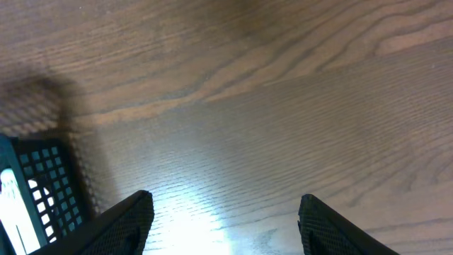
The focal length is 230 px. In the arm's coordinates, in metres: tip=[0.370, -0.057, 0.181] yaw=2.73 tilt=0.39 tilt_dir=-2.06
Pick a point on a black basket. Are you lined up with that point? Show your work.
Black basket: pixel (37, 159)
Spot straight below the gripper: (220, 148)
Gap right in the image ≈ -0.184 m
Gap up in the image ≈ -0.003 m
Image right, in the arm's axes = (cos(yaw), sin(yaw)) = (cos(2.73), sin(2.73)) = (-0.916, 0.400)
Image up, in the arm's axes = (-sin(yaw), cos(yaw)) = (-0.400, -0.916)
Move = gap right × image right + gap up × image up = -0.184 × (-0.916, 0.400) + (-0.003) × (-0.400, -0.916) = (0.170, -0.071) m
New position = tip + move = (0.370, -0.057) + (0.170, -0.071) = (0.540, -0.128) m
Distance to move = √(0.170² + (-0.071)²) = 0.184 m
Lined up (within 0.02 m)? 0.184 ≥ 0.02, so no
